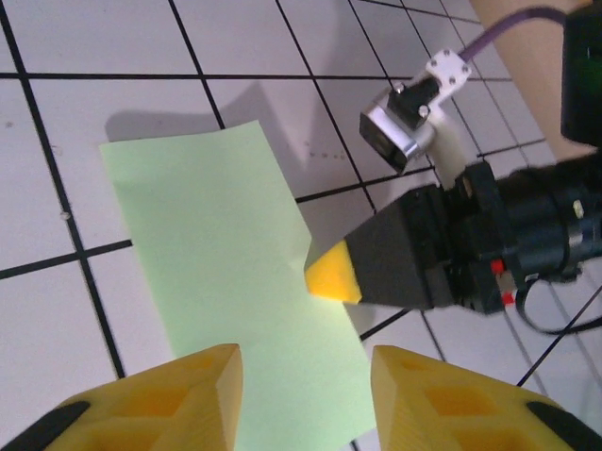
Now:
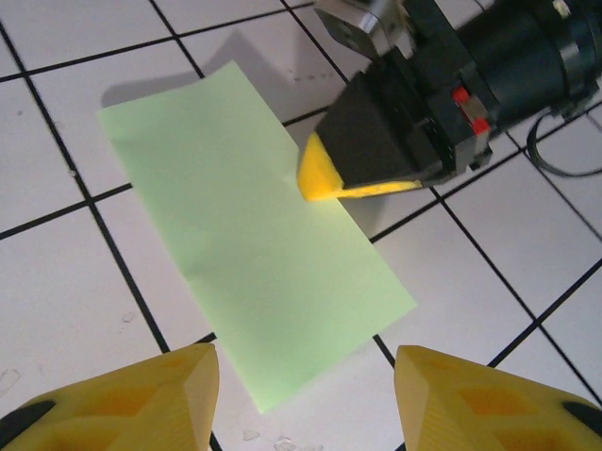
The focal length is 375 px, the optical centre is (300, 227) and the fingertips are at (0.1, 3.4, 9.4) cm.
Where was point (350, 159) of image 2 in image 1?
[373, 278]
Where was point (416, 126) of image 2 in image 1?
[438, 264]
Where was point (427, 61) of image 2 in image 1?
[475, 228]
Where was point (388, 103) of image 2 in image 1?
[416, 233]
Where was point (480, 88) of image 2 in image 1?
[515, 266]
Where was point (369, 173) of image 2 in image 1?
[387, 296]
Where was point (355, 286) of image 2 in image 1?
[341, 386]
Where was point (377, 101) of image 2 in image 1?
[410, 231]
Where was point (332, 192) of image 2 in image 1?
[344, 299]
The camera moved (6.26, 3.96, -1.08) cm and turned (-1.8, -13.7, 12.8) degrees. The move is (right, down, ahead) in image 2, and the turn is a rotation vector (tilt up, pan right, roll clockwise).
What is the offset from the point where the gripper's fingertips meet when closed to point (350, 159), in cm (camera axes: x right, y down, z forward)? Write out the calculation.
Match in image 1: (373, 278)
Lens distortion: small
Without the rotation = (373, 278) rotated by (1.8, 13.7, -12.8) degrees = (481, 240)
Disparity in x = 481 - 350 = 131 px
Pixels from centre = 481 - 300 = 181 px
Depth = (focal length · move right - pixels from centre · move ahead) / disparity = (375 · 6.26 - 181 · (-1.08)) / 131 = (2347.5 - (-195.48)) / 131 = 2542.98 / 131 = 19.4 cm
Right of the camera = (x - centre x) · depth / focal length = (350 - 300) · 19.4 / 375 = 2.6 cm
Down from the camera = (y - centre y) · depth / focal length = (159 - 227) · 19.4 / 375 = -3.5 cm
From the fingertips = (right, down, depth) - fingertips = (2.6, -3.5, 19.4) - (0.1, 3.4, 9.4) = (2.5, -6.9, 10.0) cm
Between the fingers? no
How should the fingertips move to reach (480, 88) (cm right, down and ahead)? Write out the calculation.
Match in image 1: (515, 266)
Lens distortion: small
Without the rotation = (515, 266) rotated by (1.8, 13.7, -12.8) degrees = (658, 191)
Disparity in x = 658 - 480 = 178 px
Pixels from centre = 658 - 300 = 358 px
Depth = (focal length · move right - pixels from centre · move ahead) / disparity = (375 · 6.26 - 358 · (-1.08)) / 178 = (2347.5 - (-386.64)) / 178 = 2734.14 / 178 = 15.4 cm
Right of the camera = (x - centre x) · depth / focal length = (480 - 300) · 15.4 / 375 = 7.4 cm
Down from the camera = (y - centre y) · depth / focal length = (88 - 227) · 15.4 / 375 = -5.7 cm
From the fingertips = (right, down, depth) - fingertips = (7.4, -5.7, 15.4) - (0.1, 3.4, 9.4) = (7.3, -9.1, 6.0) cm
Between the fingers? no
